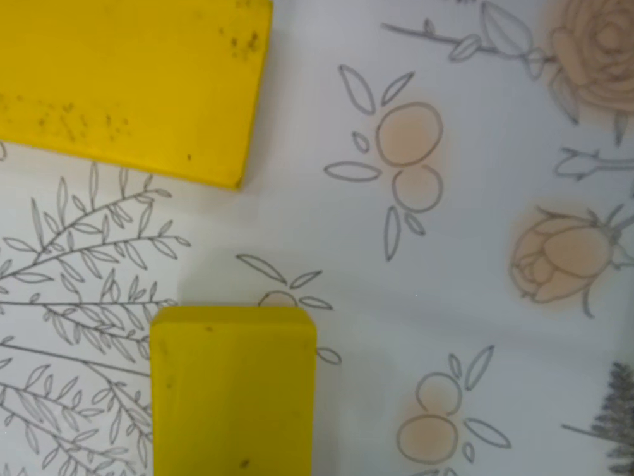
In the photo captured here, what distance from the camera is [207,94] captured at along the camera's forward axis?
73mm

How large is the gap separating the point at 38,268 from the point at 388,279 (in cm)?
7.6

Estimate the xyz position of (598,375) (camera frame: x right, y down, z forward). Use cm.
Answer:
(5.7, 2.8, 10.2)

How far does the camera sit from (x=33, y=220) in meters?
0.083

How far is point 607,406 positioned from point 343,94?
0.083 metres

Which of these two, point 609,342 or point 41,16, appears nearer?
point 41,16

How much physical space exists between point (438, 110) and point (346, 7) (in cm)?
2.6

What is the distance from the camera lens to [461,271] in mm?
97

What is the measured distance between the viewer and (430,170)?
0.095 metres

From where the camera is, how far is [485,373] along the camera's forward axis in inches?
3.89

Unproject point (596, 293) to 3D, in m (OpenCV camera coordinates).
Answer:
(0.055, 0.012, 0.101)

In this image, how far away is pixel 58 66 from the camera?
0.227 feet

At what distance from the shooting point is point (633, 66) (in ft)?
0.325

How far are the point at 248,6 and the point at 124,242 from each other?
0.048 meters

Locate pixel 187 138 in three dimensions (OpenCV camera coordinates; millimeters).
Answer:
(-23, -16, 73)

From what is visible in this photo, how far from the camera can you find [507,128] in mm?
96

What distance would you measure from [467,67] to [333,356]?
60mm

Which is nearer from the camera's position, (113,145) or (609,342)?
(113,145)

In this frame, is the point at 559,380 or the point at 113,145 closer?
the point at 113,145

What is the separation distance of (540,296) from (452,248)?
0.021 metres

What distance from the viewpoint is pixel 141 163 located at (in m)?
0.072
